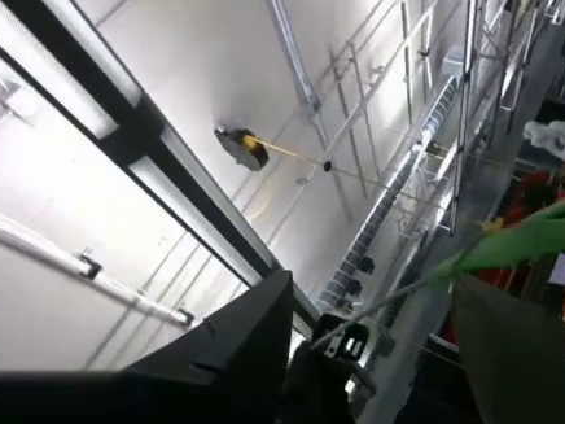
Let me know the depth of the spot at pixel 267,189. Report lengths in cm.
322.3 cm
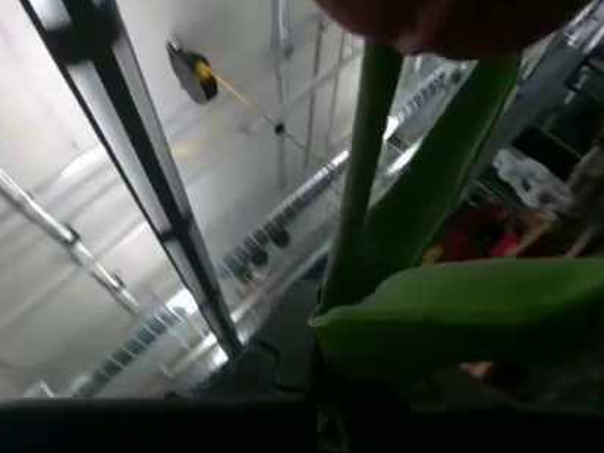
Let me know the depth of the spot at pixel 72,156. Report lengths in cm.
253.1 cm
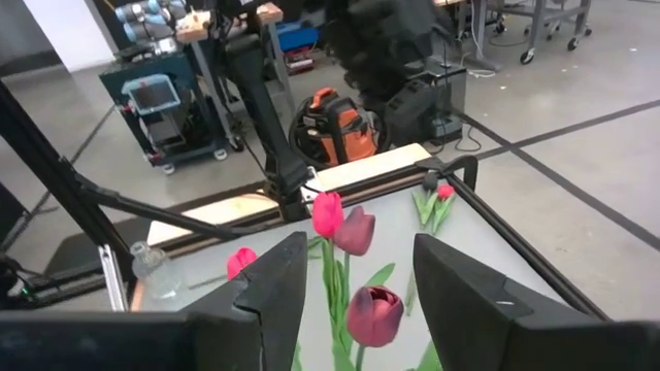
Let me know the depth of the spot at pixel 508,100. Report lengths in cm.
281.4 cm
